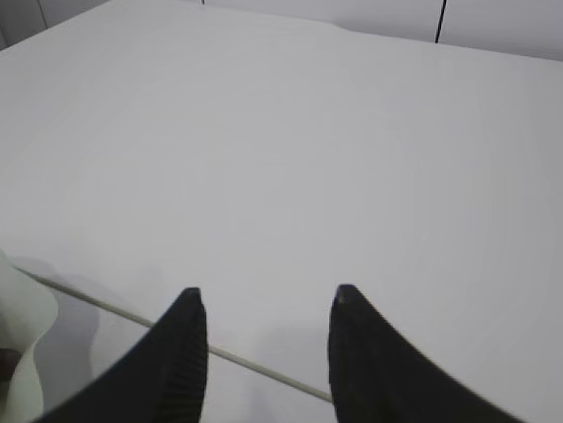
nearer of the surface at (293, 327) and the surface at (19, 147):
surface at (293, 327)
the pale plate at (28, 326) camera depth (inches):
11.3
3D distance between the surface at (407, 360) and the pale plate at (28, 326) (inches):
10.6
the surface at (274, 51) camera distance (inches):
26.4
